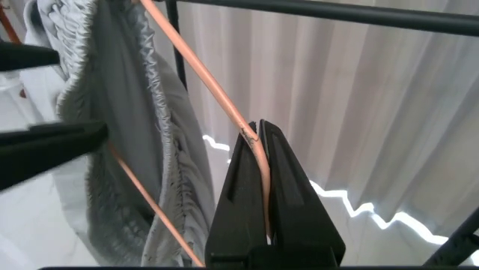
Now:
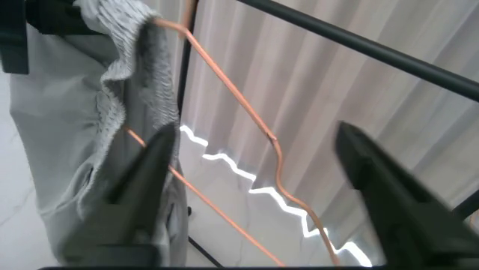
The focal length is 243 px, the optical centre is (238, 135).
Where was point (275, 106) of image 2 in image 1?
[286, 96]
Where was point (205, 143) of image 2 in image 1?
[227, 148]
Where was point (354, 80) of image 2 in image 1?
[360, 49]
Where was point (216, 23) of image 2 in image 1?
[206, 31]
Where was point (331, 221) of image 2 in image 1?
[375, 195]
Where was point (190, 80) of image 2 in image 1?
[197, 93]
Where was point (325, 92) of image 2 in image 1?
[334, 69]
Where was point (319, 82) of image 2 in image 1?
[325, 61]
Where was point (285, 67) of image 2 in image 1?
[286, 55]
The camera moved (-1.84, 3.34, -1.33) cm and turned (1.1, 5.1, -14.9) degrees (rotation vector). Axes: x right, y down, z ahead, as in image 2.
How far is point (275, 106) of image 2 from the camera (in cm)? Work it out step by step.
Match in image 1: (286, 96)
Lens distortion: small
Without the rotation = (286, 96) rotated by (-1.1, -5.1, 14.9) degrees = (272, 112)
Disparity in y = 112 - 106 = 6 px, too small to triangulate
Depth ≈ 129.6 cm
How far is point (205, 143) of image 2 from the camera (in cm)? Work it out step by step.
Match in image 1: (227, 148)
Lens distortion: small
Without the rotation = (227, 148) rotated by (-1.1, -5.1, 14.9) degrees = (202, 147)
Disparity in y = 147 - 143 = 4 px, too small to triangulate
Depth ≈ 169.3 cm
